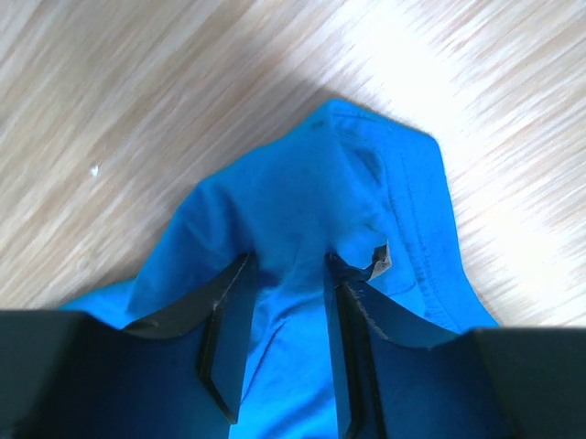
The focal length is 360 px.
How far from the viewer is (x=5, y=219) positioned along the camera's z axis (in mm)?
136

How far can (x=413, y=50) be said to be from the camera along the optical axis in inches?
4.46

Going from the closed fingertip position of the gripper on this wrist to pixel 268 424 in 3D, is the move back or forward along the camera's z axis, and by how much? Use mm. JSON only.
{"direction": "forward", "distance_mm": 58}

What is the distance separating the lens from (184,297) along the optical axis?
3.75 inches

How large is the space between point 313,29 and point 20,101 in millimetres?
96

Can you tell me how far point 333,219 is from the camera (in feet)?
0.45

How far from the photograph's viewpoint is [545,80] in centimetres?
12.1

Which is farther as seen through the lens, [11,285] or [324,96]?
[11,285]

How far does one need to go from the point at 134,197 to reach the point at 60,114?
0.04 metres

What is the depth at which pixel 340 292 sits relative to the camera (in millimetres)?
107

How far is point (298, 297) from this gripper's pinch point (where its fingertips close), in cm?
2.1

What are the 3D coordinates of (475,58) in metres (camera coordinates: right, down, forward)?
(0.059, -0.052, 0.116)

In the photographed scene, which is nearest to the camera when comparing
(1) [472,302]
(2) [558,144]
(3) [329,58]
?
(3) [329,58]

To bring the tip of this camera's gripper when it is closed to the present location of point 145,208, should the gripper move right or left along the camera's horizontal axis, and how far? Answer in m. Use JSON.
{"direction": "left", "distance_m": 0.055}

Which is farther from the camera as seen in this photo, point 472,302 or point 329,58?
point 472,302

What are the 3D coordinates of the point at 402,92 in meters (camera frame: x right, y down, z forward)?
(0.036, -0.043, 0.120)

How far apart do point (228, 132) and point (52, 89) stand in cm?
5.6

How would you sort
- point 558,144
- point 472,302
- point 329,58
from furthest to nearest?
point 472,302 > point 558,144 > point 329,58

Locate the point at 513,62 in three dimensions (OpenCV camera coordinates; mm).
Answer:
(72, -52, 117)

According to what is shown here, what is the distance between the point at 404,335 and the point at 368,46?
0.09 meters

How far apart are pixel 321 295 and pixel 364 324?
83 millimetres

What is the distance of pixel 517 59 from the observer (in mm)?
117

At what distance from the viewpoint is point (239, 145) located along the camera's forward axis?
12.7 centimetres

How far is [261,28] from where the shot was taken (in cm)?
10.8

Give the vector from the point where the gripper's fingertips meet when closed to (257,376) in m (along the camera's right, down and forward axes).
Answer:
(-0.016, 0.065, 0.038)

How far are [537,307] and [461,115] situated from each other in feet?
0.39

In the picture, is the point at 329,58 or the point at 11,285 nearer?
the point at 329,58
